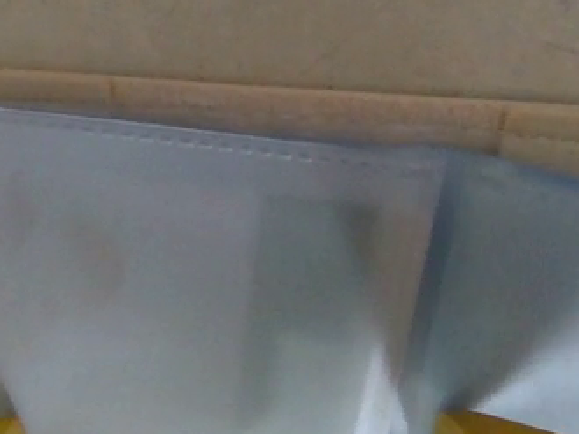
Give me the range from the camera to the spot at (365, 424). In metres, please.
0.091 m
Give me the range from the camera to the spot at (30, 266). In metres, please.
0.081 m
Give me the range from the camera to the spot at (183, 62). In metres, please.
0.078 m
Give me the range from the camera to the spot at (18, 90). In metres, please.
0.080 m
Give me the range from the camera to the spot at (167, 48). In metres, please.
0.077 m
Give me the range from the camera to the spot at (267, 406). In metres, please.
0.090 m
